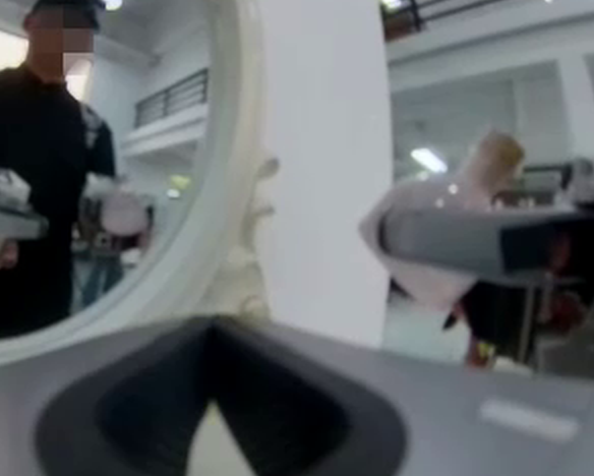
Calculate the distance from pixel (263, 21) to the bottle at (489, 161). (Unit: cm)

35.0 cm

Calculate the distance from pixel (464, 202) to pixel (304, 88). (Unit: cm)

36.9 cm

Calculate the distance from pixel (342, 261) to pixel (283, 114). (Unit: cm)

30.7 cm

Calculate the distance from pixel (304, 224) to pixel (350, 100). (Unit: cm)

32.1 cm

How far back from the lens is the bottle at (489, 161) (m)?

0.169 m

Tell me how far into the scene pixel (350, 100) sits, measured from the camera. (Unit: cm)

61.9 cm

